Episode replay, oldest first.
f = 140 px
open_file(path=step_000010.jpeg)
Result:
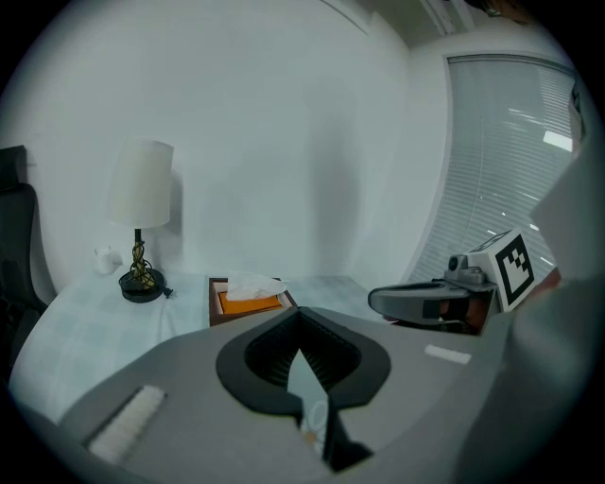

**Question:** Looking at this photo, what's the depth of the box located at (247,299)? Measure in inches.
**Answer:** 12.1 in

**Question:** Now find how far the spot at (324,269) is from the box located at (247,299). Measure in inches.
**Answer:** 18.8 in

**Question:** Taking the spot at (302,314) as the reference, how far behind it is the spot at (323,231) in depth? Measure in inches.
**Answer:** 20.7 in

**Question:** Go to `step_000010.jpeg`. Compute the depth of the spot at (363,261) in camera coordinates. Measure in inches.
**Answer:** 30.4 in

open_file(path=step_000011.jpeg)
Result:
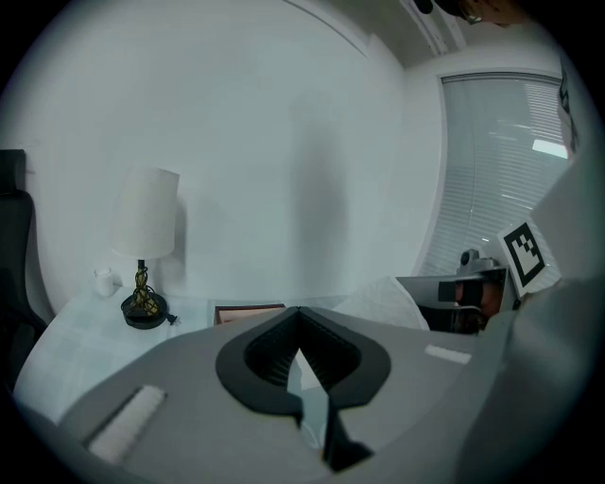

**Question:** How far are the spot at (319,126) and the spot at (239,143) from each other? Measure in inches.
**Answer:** 11.8 in

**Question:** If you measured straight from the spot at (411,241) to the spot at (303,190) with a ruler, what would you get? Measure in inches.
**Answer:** 22.3 in

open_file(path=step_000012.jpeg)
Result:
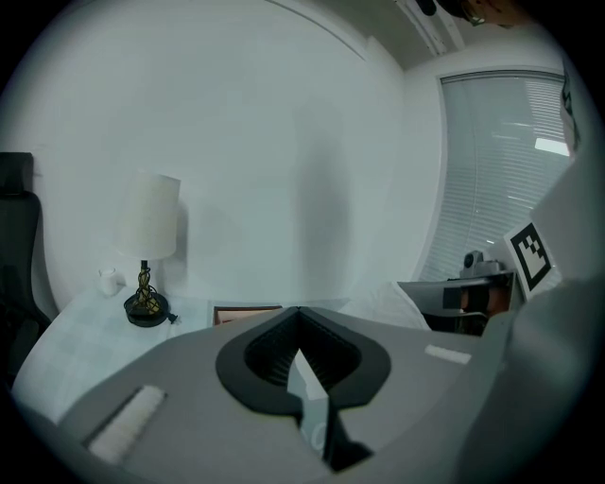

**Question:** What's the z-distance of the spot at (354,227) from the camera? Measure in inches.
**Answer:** 26.5 in

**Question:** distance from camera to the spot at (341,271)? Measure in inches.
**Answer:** 28.6 in

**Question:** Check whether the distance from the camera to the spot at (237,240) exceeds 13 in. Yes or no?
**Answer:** yes

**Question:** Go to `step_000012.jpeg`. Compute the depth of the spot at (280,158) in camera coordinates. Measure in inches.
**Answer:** 16.9 in

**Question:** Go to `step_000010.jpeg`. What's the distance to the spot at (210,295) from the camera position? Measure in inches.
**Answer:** 10.7 in

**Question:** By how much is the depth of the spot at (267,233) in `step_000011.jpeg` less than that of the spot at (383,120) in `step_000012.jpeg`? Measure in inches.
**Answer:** 4.1 in

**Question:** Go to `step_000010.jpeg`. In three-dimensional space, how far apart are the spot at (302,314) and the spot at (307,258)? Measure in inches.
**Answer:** 21.4 in

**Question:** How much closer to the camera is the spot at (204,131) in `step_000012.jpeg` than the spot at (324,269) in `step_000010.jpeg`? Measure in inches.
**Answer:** 16.4 in

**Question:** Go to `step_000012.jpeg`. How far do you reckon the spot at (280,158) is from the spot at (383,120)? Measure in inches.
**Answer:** 26.1 in

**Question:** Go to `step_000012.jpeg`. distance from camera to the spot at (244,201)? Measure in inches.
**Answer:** 16.5 in

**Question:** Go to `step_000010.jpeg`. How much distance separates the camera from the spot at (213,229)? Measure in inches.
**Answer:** 16.0 in

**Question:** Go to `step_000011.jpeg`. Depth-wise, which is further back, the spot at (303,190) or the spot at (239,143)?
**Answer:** the spot at (303,190)

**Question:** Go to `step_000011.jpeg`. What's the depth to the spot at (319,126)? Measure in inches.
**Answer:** 17.4 in

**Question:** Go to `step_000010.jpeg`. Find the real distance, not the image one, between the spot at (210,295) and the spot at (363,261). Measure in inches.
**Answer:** 29.4 in

